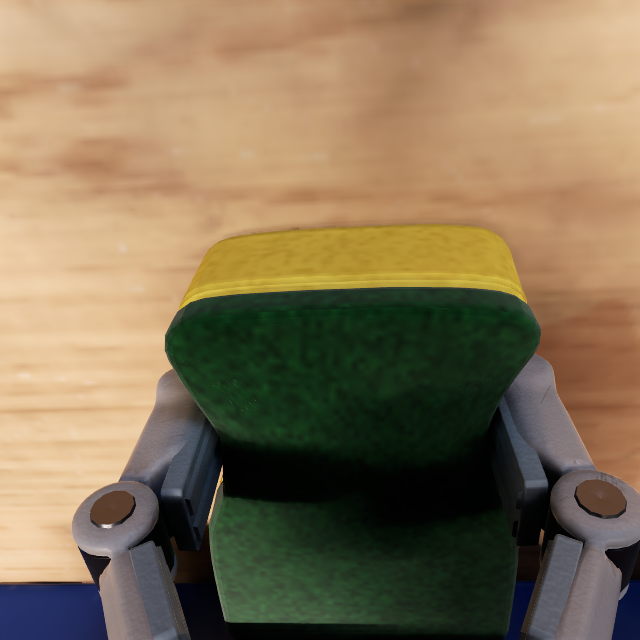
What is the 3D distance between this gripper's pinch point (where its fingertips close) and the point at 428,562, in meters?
0.036

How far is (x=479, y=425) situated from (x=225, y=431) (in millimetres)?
44

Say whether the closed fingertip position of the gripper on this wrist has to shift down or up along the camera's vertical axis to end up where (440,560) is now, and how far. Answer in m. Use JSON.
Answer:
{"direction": "down", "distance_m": 0.031}

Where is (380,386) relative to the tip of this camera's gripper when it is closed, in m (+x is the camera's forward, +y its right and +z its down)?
(-0.020, 0.004, -0.007)

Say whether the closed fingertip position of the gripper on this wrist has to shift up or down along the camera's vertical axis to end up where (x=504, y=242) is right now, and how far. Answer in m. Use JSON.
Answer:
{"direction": "up", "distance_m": 0.032}

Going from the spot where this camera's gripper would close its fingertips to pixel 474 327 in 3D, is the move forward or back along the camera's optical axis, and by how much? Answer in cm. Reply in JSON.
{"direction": "back", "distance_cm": 2.7}

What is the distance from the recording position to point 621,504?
0.084 meters

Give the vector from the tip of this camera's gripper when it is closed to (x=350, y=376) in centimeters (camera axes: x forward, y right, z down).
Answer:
(-2.1, -0.1, -0.8)

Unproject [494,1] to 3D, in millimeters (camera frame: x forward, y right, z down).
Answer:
(97, 28, -51)

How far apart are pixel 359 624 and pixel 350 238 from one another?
0.288 feet

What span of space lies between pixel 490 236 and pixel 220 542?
0.081 metres

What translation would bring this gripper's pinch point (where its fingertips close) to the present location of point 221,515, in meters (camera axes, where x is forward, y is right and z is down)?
(0.001, -0.026, 0.021)

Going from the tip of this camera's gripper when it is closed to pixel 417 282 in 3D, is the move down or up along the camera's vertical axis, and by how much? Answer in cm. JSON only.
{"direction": "up", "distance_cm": 2.4}

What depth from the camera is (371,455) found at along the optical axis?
4.21 inches

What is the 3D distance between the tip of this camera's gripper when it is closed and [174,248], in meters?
0.048

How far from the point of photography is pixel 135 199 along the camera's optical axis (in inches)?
4.64

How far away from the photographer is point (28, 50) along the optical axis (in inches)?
4.09

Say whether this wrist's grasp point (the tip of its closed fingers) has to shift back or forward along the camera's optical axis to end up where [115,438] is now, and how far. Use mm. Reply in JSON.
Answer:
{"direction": "forward", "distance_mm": 35}

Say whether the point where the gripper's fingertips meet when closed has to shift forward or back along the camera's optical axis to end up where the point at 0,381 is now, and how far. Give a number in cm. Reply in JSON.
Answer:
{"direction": "forward", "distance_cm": 2.6}

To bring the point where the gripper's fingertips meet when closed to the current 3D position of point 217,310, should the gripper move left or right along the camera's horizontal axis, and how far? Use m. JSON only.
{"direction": "left", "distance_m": 0.022}
